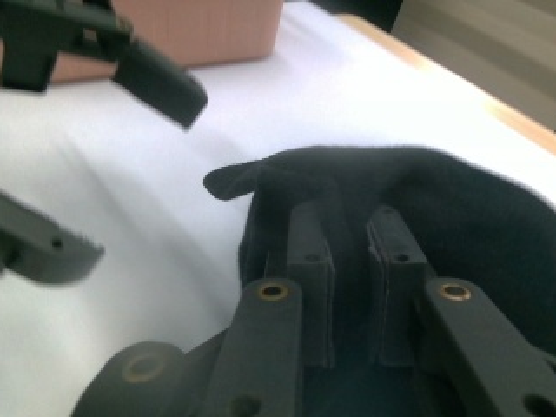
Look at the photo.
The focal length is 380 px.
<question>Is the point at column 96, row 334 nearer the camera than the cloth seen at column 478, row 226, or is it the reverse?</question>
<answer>cloth seen at column 478, row 226</answer>
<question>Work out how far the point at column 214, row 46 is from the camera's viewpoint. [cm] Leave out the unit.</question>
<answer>33.0</answer>
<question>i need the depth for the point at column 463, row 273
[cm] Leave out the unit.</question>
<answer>9.8</answer>
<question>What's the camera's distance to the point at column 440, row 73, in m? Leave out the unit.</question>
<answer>0.473</answer>
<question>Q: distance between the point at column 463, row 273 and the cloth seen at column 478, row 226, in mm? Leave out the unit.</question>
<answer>15</answer>
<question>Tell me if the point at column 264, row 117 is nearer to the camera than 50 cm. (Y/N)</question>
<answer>Y</answer>
